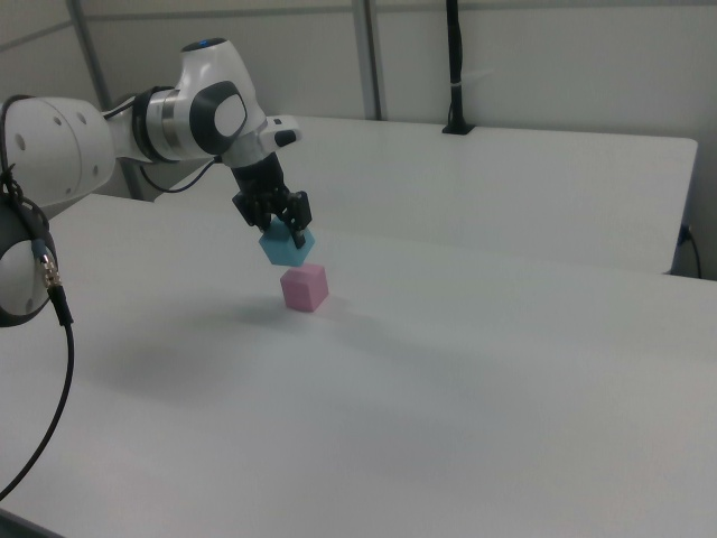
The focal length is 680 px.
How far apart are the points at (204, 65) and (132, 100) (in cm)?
11.4
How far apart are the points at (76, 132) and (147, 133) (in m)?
0.23
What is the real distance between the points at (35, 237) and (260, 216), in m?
0.53
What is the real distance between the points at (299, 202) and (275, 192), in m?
0.04
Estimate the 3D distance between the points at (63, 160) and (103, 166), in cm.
5.4
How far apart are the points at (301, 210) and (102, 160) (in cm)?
40.2
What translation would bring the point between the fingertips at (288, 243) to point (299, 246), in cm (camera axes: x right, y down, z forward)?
2.2, 0.5, -2.7
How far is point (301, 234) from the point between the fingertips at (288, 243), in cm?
4.7
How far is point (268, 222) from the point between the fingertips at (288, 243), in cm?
5.0
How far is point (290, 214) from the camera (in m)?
1.11
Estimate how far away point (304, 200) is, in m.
1.08
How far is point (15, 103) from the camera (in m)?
0.67
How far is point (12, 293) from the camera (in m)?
0.58
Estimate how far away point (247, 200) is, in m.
1.13
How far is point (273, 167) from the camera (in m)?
1.05
